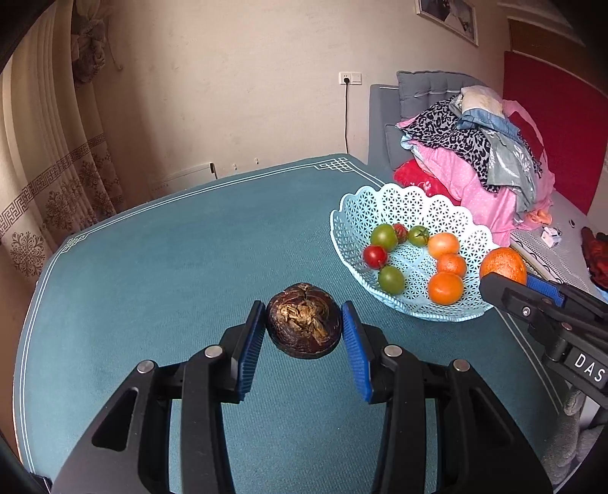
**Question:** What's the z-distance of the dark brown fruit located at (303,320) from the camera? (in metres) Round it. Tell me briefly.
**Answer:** Roughly 0.10 m.

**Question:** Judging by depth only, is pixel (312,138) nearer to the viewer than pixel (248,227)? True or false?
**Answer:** False.

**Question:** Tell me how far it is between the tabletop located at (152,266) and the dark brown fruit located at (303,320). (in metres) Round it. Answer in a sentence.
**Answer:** The distance is about 0.28 m.

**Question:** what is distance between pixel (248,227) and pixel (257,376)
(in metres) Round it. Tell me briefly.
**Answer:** 0.22 m or so.

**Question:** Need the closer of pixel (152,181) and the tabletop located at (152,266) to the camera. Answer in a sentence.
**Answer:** The closer one is the tabletop located at (152,266).

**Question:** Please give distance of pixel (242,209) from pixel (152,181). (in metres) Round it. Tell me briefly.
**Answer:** About 1.15 m, straight-line.

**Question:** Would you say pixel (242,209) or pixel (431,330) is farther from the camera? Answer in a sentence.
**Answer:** My answer is pixel (242,209).

